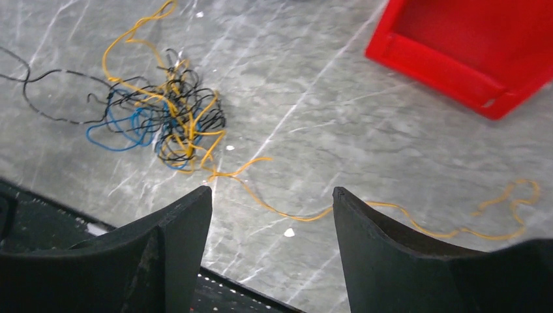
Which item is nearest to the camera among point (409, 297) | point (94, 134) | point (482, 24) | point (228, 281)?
point (409, 297)

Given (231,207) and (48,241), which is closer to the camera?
(231,207)

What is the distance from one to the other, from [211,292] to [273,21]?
0.292 meters

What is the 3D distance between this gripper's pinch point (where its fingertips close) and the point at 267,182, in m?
0.142

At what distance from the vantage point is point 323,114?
0.907 ft

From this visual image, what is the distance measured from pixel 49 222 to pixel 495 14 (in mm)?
522

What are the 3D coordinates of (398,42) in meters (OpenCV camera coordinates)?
(0.090, -0.088, 0.218)

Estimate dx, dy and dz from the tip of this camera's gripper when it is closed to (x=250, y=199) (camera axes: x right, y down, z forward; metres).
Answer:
(-0.027, 0.028, 0.145)

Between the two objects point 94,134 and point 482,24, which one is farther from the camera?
point 94,134

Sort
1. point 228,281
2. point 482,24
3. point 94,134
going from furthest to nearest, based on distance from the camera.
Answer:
point 94,134 → point 228,281 → point 482,24

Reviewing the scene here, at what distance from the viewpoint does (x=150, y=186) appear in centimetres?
31.5

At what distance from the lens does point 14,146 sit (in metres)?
0.348

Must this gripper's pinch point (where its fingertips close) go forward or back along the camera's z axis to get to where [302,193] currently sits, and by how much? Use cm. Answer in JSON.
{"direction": "forward", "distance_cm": 13.5}

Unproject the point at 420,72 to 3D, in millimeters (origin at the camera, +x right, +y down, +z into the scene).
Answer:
(112, -67, 228)

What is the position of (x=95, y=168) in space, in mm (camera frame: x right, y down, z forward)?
(-217, 16, 327)

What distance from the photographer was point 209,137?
0.981ft

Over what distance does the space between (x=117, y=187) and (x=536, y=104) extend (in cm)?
42.5

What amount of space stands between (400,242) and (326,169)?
0.205 metres

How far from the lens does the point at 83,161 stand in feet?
1.083

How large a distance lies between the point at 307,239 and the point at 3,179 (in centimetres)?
38.5

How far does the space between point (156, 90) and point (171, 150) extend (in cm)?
6.7

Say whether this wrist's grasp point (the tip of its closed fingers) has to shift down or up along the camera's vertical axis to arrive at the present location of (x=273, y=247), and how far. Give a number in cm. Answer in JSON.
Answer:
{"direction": "down", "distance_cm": 7.7}

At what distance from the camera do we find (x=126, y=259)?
0.068 metres

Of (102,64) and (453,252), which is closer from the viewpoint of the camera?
(453,252)

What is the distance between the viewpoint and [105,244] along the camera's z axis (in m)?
0.072

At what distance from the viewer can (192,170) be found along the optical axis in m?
0.305

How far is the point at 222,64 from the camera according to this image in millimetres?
293
